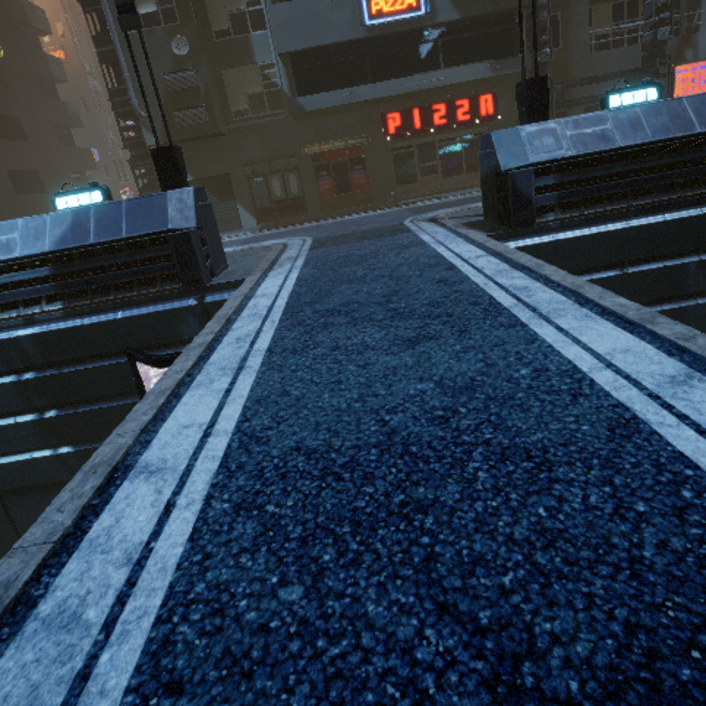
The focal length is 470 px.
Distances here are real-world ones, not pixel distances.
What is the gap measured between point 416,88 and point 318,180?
596 cm

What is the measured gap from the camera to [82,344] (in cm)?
985

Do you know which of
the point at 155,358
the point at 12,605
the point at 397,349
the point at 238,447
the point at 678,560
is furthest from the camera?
the point at 155,358

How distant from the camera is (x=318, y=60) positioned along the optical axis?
648 inches

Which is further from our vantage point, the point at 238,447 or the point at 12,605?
the point at 238,447

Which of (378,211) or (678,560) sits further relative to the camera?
(378,211)

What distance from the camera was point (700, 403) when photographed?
297 cm

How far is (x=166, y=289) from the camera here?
33.8 feet

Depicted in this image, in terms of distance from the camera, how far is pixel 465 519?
8.01ft

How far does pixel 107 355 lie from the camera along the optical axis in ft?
33.4

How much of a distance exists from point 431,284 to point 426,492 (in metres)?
4.50

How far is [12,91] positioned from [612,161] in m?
32.7

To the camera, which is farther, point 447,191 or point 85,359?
point 447,191

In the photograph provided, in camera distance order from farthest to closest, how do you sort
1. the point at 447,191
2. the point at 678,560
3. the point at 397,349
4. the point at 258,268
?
the point at 447,191, the point at 258,268, the point at 397,349, the point at 678,560

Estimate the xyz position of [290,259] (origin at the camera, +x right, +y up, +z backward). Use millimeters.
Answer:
(-1470, 2234, -11045)

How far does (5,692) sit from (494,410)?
2.94 m

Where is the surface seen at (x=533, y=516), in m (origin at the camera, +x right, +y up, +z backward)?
(0.90, -0.81, -2.37)

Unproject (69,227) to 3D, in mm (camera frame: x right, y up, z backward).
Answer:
(-5925, 2642, -9736)

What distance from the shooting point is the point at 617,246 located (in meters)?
9.35

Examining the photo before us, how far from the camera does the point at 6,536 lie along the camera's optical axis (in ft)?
38.9

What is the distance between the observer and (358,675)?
1820mm

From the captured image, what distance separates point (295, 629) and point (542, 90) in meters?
12.3

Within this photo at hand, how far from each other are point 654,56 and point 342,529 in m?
22.4
